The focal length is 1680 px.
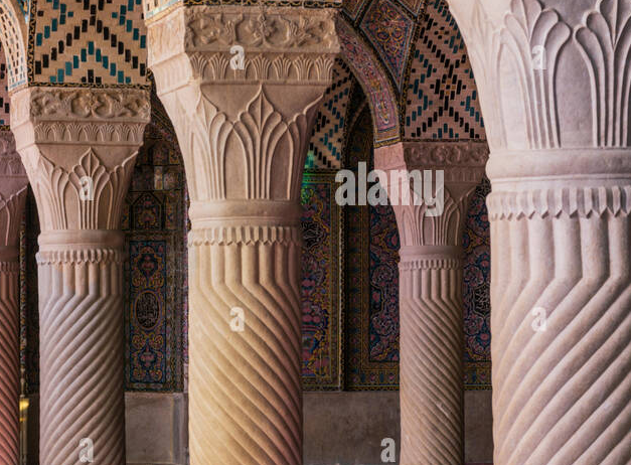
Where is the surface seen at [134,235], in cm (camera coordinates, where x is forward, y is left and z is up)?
(1600, 171, -2)

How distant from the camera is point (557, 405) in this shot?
4.02m

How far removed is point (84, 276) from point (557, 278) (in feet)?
17.1

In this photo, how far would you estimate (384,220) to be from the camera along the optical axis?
16.0m

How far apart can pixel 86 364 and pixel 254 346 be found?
7.59ft

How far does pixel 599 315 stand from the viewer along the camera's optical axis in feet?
13.2

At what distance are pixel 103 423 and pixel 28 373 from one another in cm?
679

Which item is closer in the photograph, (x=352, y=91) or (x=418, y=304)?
(x=418, y=304)

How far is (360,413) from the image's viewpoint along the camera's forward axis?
618 inches

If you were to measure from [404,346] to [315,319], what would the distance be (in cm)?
320

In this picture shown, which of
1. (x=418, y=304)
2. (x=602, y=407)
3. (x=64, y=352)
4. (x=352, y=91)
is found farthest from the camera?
(x=352, y=91)

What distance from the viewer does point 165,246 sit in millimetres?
16031

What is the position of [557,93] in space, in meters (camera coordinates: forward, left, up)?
(4.10, -0.59, 0.34)

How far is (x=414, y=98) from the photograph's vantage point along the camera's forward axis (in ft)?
41.8

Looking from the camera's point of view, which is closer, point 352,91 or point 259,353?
point 259,353

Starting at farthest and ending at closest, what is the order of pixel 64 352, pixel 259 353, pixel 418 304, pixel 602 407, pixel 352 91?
pixel 352 91
pixel 418 304
pixel 64 352
pixel 259 353
pixel 602 407

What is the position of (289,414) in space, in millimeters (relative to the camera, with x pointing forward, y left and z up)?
(6756, 104, -727)

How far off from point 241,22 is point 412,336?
236 inches

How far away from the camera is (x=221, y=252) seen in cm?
679

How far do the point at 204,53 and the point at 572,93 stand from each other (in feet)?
9.61

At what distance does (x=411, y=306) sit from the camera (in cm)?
1257

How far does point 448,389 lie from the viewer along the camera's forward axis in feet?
40.9

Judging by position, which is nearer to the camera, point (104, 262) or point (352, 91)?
point (104, 262)
